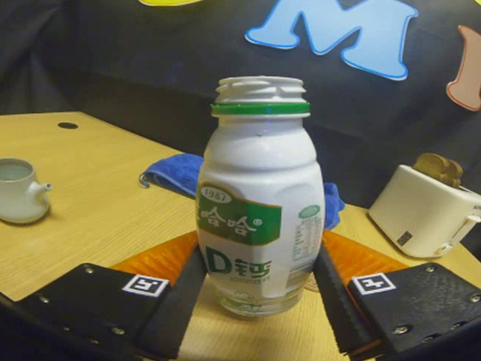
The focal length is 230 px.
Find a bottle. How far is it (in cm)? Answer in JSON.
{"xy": [261, 210], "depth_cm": 8.2}
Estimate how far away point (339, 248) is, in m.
0.106
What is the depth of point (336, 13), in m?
0.378
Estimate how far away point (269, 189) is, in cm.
8.1
